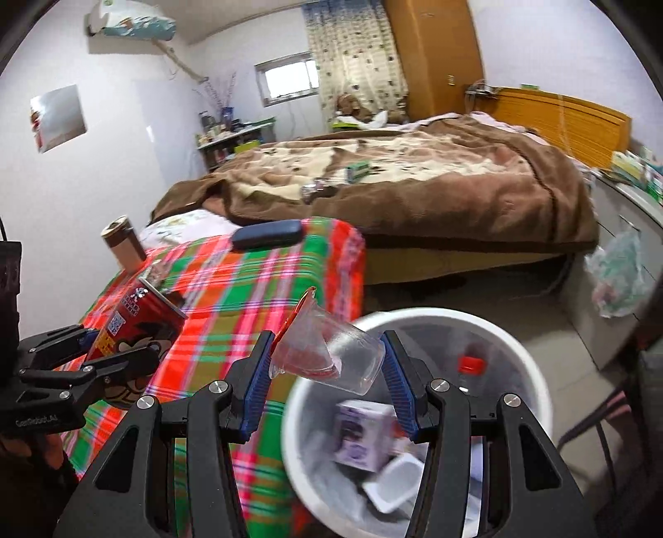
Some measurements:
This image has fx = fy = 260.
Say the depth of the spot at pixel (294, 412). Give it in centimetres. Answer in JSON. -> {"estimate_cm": 20.1}
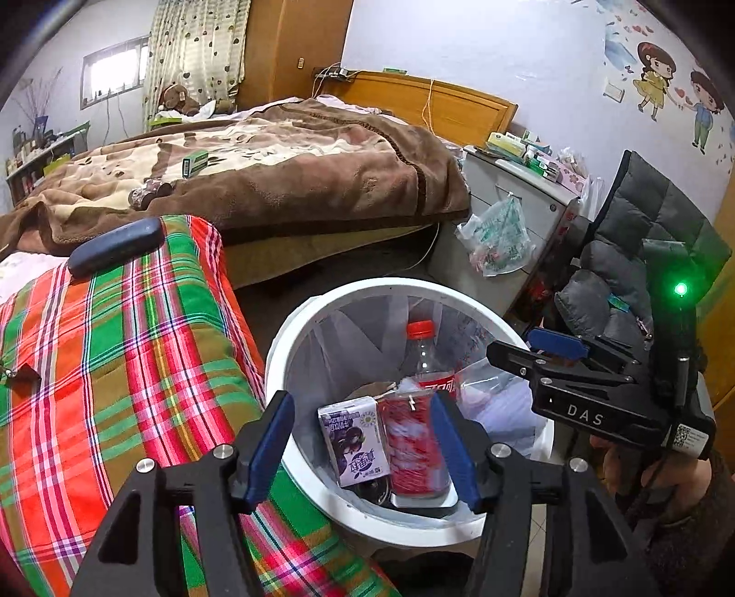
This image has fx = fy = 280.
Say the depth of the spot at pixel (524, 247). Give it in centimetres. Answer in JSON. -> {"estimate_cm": 75.0}
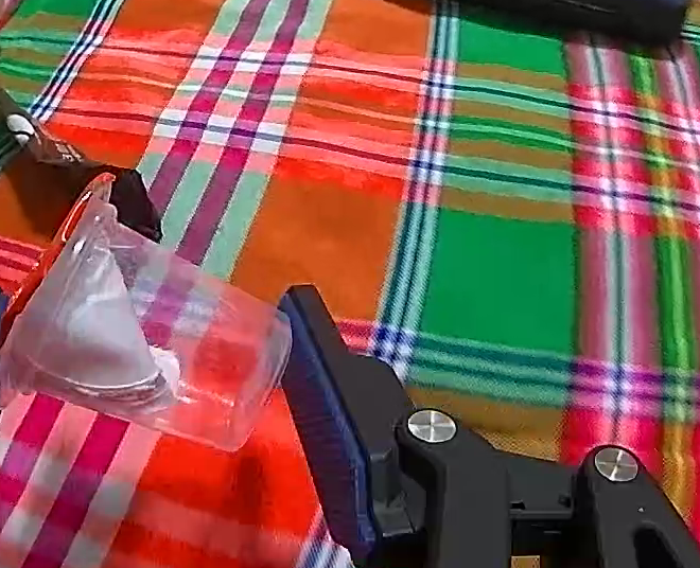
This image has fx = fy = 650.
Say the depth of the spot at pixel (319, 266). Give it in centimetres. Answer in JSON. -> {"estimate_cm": 17.8}
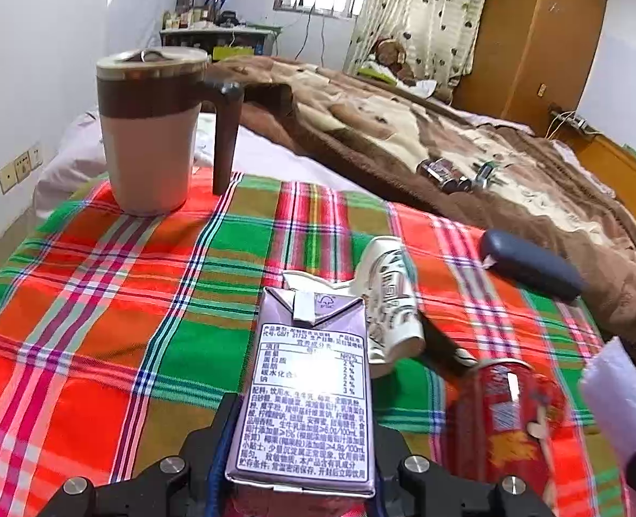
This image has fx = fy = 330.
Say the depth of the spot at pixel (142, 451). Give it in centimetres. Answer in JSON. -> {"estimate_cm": 11.5}
